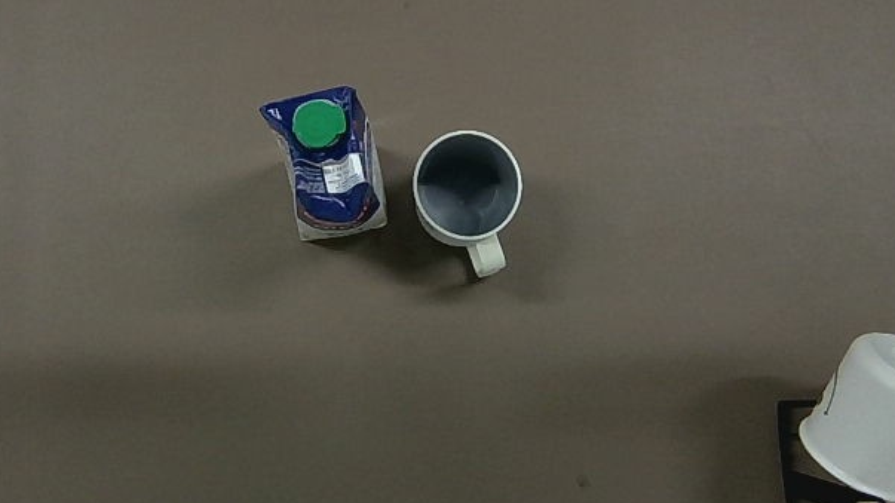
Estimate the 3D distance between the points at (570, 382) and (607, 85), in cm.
25.5
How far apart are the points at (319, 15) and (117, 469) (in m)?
0.42
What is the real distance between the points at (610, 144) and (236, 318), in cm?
34.9
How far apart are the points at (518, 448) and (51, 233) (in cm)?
42.9
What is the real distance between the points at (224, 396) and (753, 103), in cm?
51.4
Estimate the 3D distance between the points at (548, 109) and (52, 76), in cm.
42.7
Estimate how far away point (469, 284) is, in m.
0.85
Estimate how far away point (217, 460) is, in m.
0.84
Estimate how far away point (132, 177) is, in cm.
86.5
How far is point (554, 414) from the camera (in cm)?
84.1
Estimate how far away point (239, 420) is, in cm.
84.1
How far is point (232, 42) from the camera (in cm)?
87.7
